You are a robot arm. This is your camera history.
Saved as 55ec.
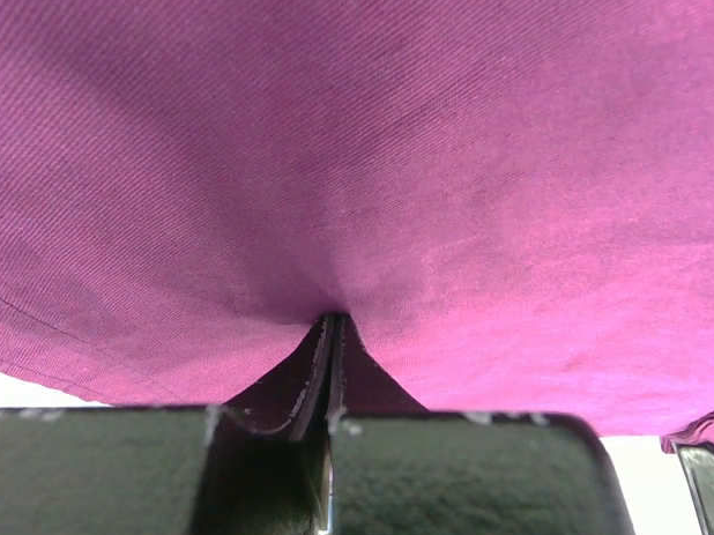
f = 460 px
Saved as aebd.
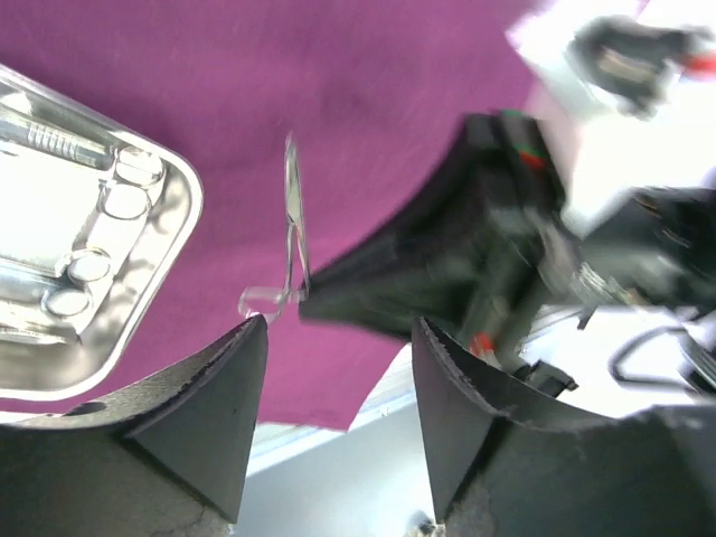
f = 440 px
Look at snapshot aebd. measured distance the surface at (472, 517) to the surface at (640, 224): 6 inches
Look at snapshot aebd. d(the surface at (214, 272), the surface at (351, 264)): 6 inches
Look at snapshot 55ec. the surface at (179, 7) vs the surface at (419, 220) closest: The surface at (179, 7)
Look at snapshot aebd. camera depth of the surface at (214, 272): 13 inches
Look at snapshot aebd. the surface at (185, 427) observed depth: 3 inches
